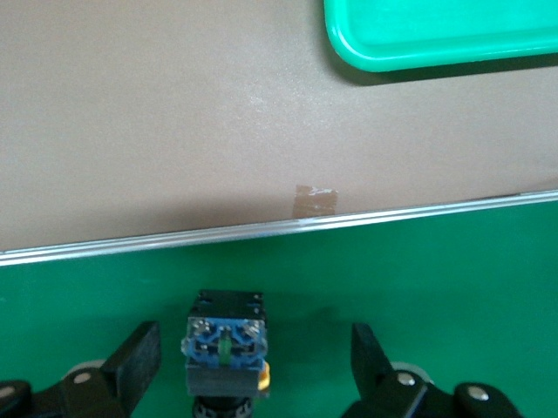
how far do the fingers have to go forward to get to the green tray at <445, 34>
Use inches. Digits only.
2.9
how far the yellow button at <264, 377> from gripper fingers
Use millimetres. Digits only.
25
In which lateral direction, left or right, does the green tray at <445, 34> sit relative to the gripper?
right
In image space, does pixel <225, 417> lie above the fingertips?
no
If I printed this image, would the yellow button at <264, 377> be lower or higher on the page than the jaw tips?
lower
